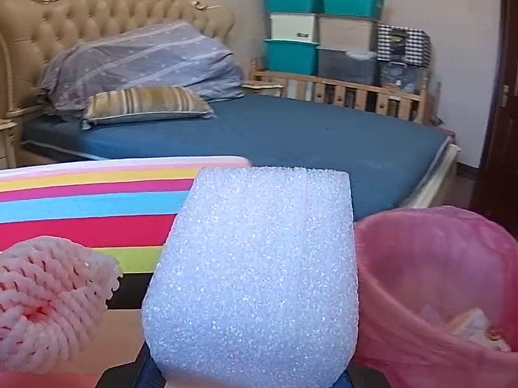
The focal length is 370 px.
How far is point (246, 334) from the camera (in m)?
0.082
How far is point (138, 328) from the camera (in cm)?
23.8
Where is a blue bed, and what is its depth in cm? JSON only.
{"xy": [270, 141], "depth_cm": 121.7}
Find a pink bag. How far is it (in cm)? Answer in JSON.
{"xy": [466, 319], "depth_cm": 27.1}
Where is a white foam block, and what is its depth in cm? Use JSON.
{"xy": [256, 283], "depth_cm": 8.8}
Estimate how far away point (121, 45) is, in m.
1.702
